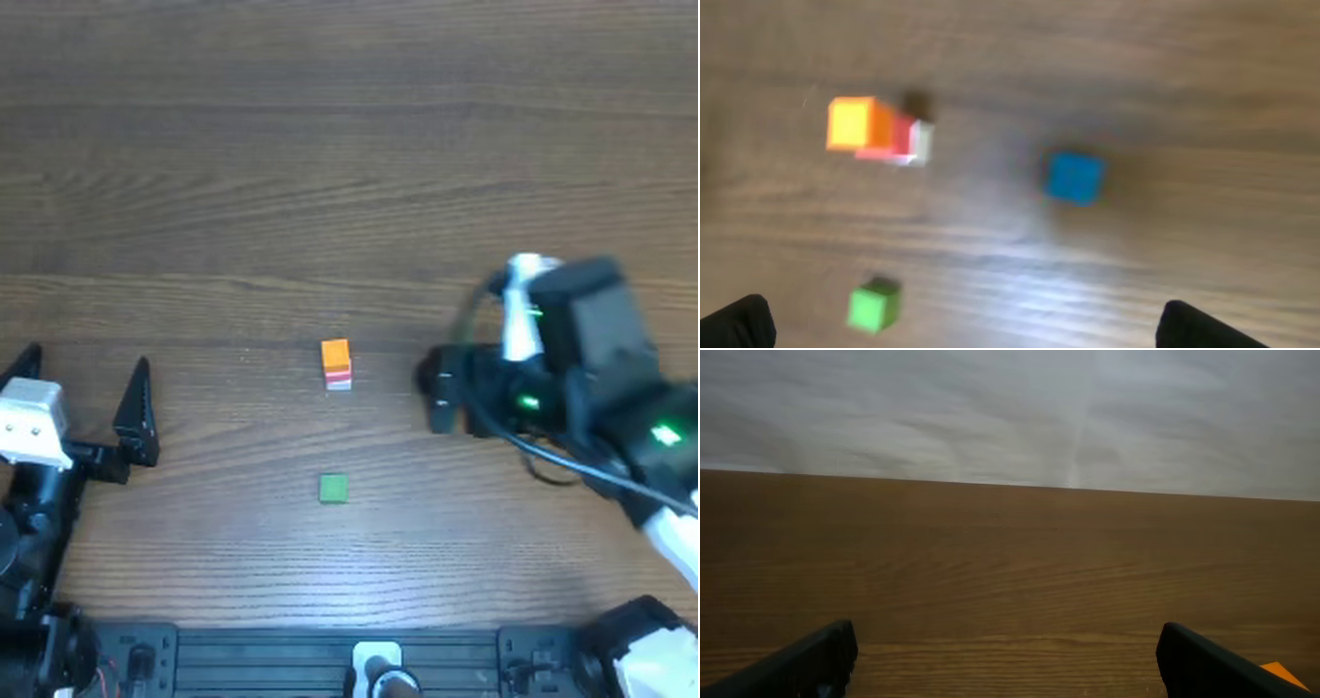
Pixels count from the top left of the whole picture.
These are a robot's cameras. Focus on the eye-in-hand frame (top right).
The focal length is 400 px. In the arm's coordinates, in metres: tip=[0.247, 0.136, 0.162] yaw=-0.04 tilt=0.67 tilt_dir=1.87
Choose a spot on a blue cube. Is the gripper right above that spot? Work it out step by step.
Blue cube: pixel (1075, 177)
Going straight down, the gripper lands at: (1054, 245)
Gap right in the image ≈ 0.014 m
Gap up in the image ≈ 0.045 m
Image right, in the arm's axes = (cos(yaw), sin(yaw)) = (cos(-0.04), sin(-0.04)) = (0.999, -0.040)
Image up, in the arm's axes = (-sin(yaw), cos(yaw)) = (0.040, 0.999)
Move = gap right * image right + gap up * image up = 0.014 * (0.999, -0.040) + 0.045 * (0.040, 0.999) = (0.016, 0.044) m
Target = tip + move = (0.247, 0.136) + (0.016, 0.044) = (0.263, 0.180) m
Length of the move = sqrt(0.016^2 + 0.044^2) = 0.047 m
Lined up (within 0.02 m)? 0.047 >= 0.02, so no
